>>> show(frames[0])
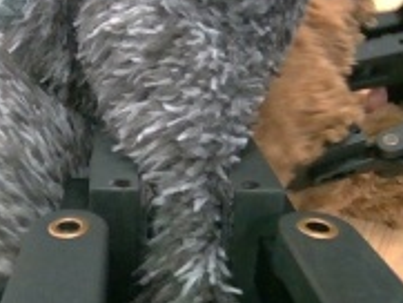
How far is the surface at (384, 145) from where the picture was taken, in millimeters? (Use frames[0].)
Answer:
195 millimetres
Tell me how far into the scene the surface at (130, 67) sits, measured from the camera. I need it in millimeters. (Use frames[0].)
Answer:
91 millimetres
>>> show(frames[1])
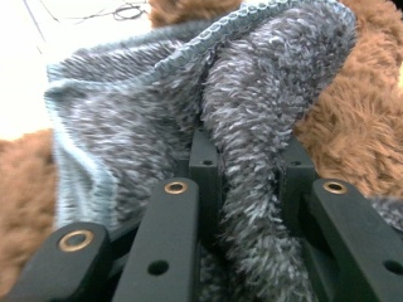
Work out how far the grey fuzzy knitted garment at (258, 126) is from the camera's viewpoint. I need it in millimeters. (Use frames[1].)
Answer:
87 millimetres
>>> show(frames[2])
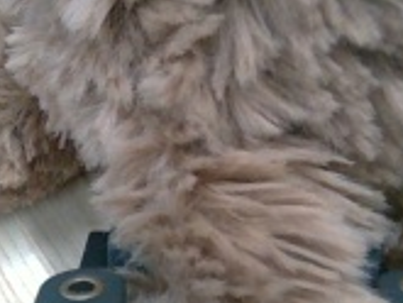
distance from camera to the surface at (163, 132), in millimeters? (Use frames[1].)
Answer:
103 millimetres
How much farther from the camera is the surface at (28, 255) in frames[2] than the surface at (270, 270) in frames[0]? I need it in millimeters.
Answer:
50 millimetres
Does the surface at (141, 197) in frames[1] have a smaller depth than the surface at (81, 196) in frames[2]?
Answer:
yes
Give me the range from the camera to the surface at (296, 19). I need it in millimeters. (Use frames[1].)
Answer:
96 millimetres
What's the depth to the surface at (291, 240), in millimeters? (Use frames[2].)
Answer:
72 millimetres
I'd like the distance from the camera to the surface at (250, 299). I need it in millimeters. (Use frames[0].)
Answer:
86 millimetres
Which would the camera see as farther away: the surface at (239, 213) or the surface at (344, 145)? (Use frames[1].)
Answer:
the surface at (344, 145)
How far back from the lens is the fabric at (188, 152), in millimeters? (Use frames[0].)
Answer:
88 millimetres
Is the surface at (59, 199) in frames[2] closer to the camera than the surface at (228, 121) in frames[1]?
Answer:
no
